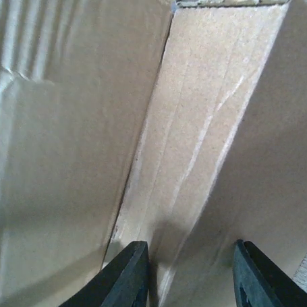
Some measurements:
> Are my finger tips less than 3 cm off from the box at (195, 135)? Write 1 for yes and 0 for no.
0
